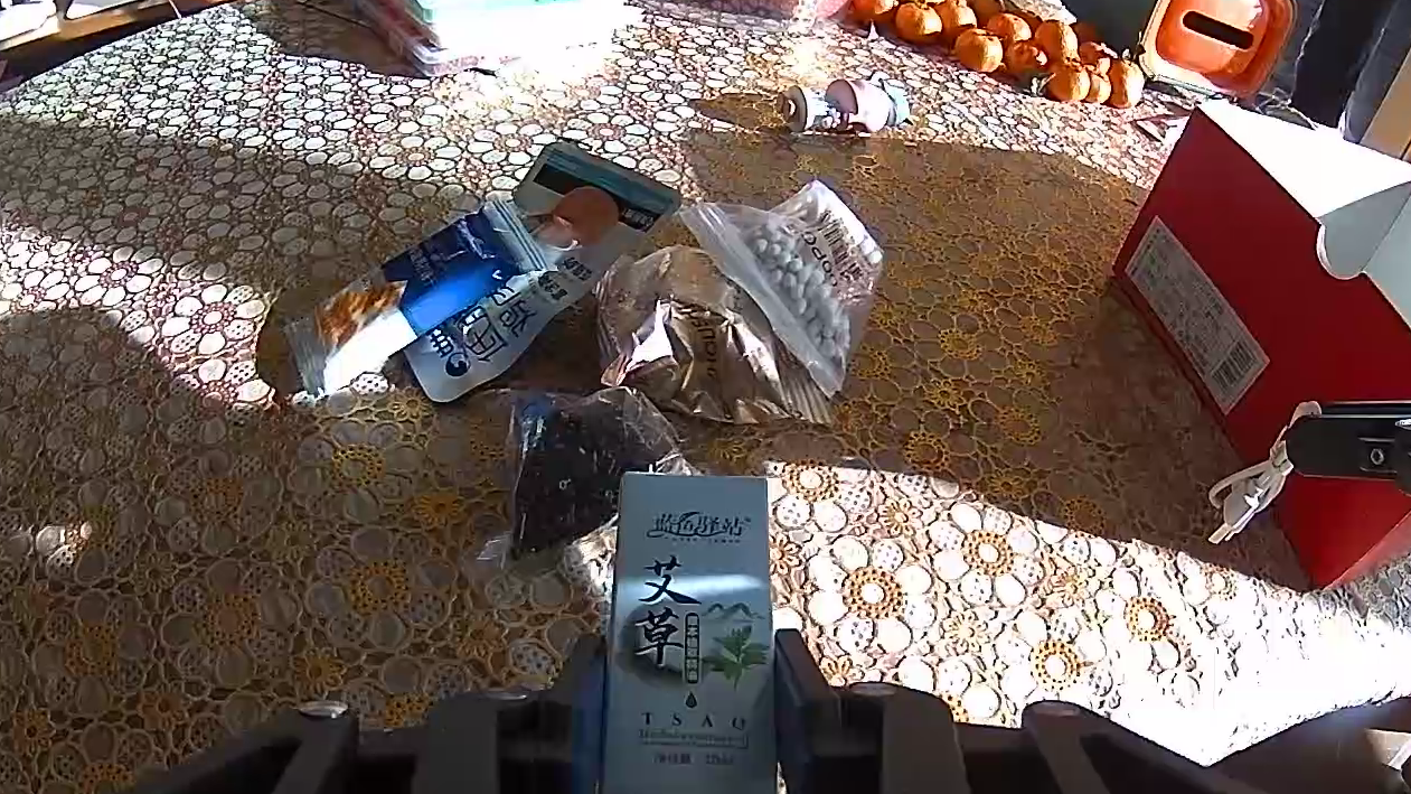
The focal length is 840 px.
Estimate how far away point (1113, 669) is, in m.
0.253
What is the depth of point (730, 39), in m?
0.511
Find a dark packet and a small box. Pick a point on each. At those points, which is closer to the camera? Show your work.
Dark packet: pixel (575, 457), depth ≈ 24.9 cm
Small box: pixel (689, 625), depth ≈ 14.3 cm
Compare the depths: 14.3 < 24.9
Closer: small box
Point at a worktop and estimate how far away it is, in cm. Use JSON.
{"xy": [139, 491], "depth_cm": 24.2}
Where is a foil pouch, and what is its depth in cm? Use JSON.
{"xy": [687, 345], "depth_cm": 27.1}
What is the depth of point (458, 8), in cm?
41.2
